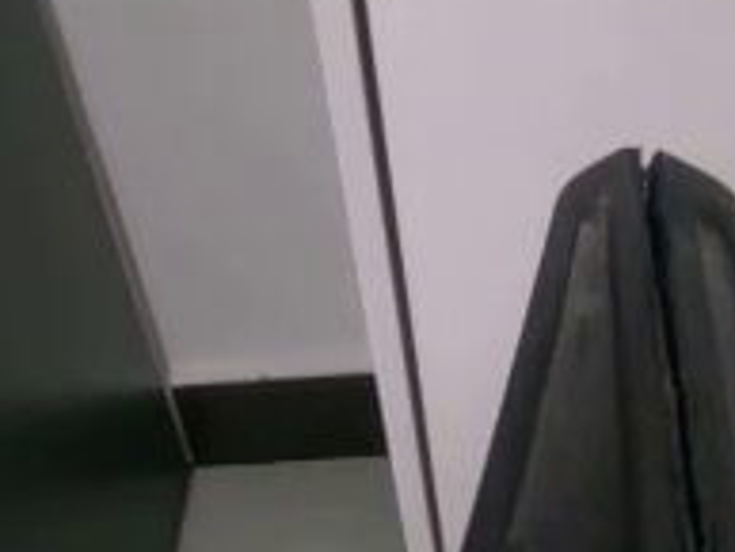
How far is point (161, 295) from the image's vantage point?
22.09 inches

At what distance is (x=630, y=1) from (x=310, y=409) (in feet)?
1.29

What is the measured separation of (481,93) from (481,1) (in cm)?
2.0

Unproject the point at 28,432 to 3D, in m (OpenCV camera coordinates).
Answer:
(-0.110, 0.052, 0.436)

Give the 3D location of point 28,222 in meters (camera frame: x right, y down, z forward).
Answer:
(-0.113, -0.018, 0.447)

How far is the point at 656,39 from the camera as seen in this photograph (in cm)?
23.5

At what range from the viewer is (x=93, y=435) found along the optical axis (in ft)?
1.62

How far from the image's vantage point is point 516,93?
0.24 meters

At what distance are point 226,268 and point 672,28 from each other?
34.0cm

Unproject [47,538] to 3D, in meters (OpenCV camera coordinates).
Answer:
(-0.106, 0.089, 0.444)

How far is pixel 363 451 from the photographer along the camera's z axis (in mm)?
620

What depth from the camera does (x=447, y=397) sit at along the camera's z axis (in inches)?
12.00

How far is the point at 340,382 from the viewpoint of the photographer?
588mm

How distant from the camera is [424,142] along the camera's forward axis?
25.4cm

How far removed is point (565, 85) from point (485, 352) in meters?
0.08

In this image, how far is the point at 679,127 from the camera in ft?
0.81
